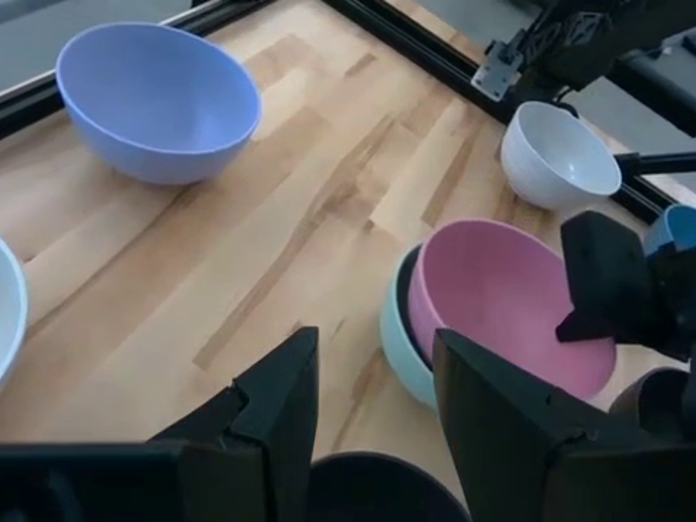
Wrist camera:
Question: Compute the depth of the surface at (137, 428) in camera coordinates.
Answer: 29.0 cm

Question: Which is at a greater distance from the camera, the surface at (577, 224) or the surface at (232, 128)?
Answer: the surface at (232, 128)

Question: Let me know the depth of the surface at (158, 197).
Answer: 39.2 cm

